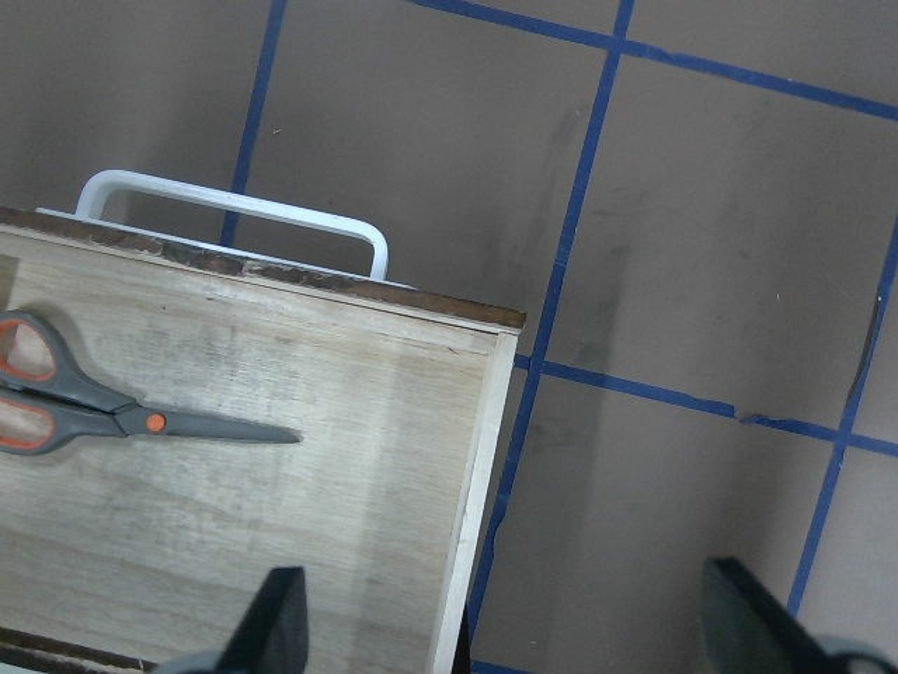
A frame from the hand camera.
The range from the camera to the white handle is 13.9 in.
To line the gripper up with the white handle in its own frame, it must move 4.9 in up.
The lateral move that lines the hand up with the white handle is 7.9 in to the left.
